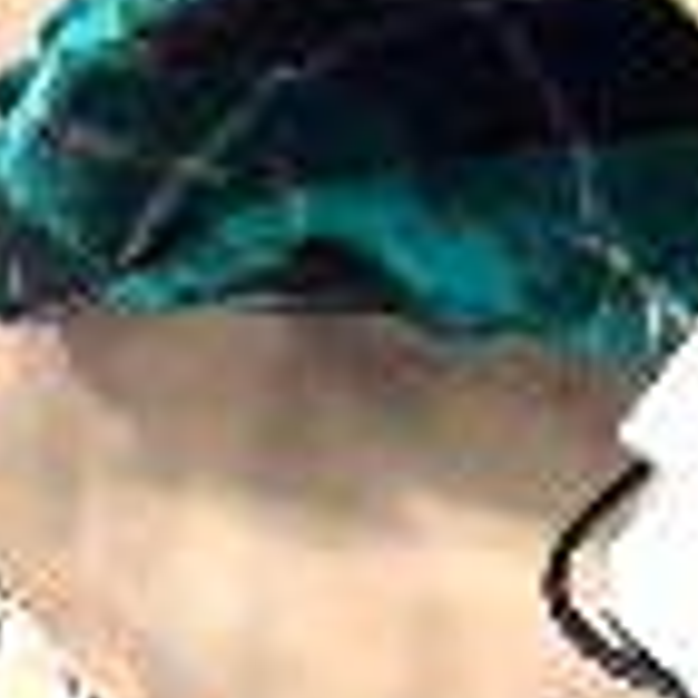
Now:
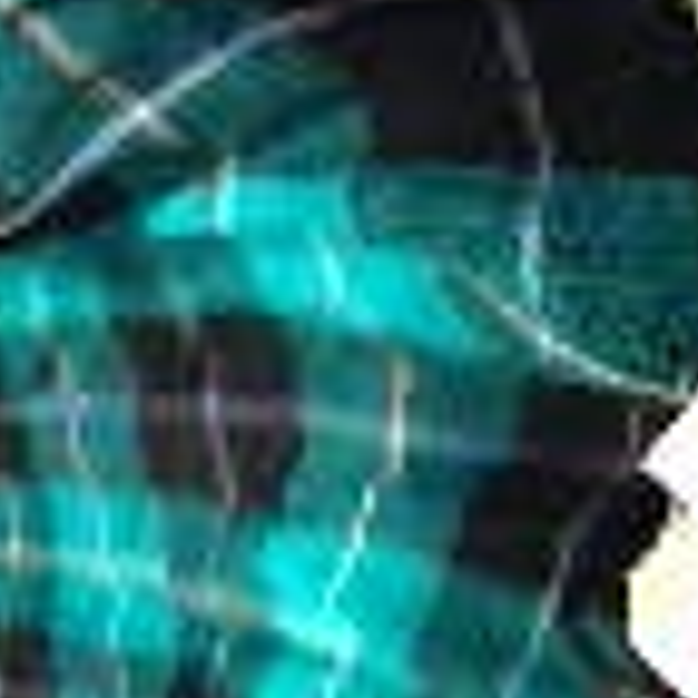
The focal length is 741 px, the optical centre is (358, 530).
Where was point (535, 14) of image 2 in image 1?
moved
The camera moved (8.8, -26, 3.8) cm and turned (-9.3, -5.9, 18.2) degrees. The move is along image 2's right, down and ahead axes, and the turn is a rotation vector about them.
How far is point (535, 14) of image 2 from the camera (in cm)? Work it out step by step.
In image 1: it moved, so can't triangulate
Depth by eye ≈ 10.3 cm
